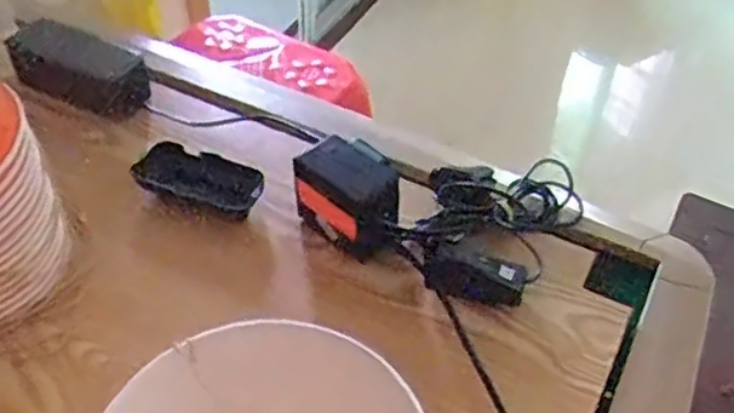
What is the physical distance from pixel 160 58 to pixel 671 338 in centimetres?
57.5

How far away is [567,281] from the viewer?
606mm

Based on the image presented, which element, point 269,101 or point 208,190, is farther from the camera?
point 269,101

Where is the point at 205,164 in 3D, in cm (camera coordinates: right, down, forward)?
(-13.7, -3.6, 66.0)

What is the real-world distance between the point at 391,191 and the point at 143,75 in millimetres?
305

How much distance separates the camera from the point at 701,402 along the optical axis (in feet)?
2.986

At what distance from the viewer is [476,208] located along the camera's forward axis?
0.599 meters

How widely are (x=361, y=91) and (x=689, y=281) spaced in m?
0.606

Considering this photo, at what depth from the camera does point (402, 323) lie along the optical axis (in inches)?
23.08

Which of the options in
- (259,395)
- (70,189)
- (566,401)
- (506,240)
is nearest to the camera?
(259,395)

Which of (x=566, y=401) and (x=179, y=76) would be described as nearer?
(x=566, y=401)

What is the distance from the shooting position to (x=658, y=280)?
0.628 meters

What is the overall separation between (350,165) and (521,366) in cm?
20.0

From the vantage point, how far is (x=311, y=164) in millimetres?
605

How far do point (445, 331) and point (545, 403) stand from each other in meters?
0.089

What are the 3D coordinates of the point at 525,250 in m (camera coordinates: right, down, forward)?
(0.124, 0.034, 0.598)

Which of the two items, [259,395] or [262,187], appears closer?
[259,395]

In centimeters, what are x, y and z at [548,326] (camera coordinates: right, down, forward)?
(13.8, 9.1, 58.0)

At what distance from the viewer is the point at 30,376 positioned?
562 mm

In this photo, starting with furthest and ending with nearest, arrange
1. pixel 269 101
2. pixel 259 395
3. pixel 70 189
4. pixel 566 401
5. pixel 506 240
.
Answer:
pixel 269 101
pixel 70 189
pixel 506 240
pixel 566 401
pixel 259 395

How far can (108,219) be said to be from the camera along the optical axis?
25.79 inches

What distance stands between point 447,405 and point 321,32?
6.702ft

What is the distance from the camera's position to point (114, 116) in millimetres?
731
